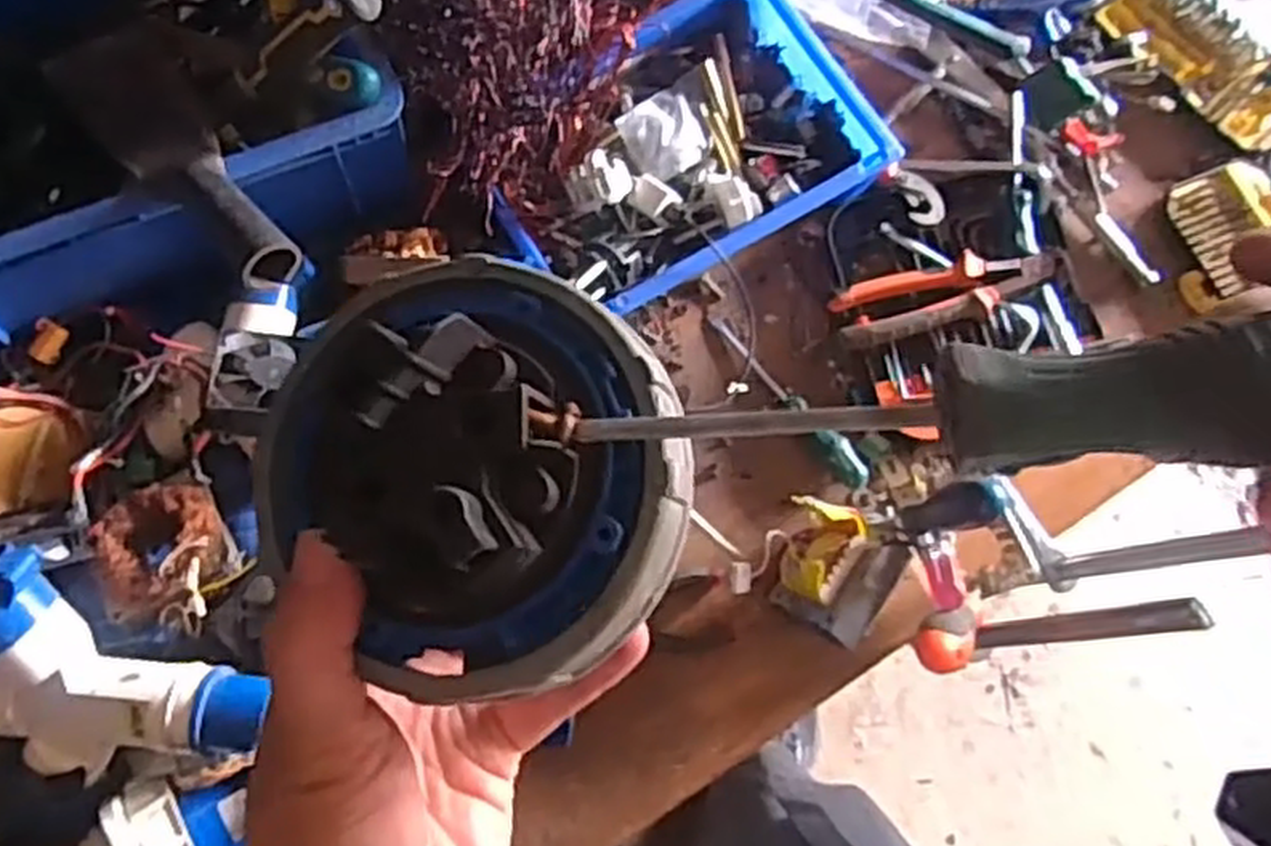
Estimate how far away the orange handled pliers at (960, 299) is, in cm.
83.2
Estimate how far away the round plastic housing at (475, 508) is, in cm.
24.0
